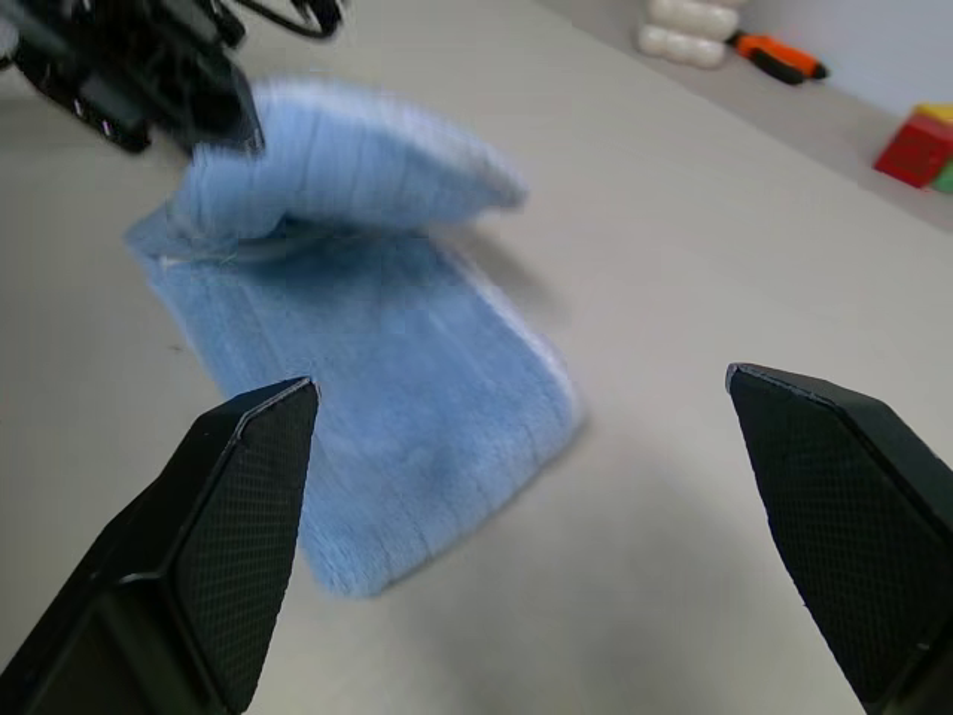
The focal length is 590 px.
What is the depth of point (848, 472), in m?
0.071
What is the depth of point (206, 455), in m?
0.068
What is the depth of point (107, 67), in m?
0.161
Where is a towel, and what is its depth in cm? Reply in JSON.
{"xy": [292, 261], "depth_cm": 25.1}
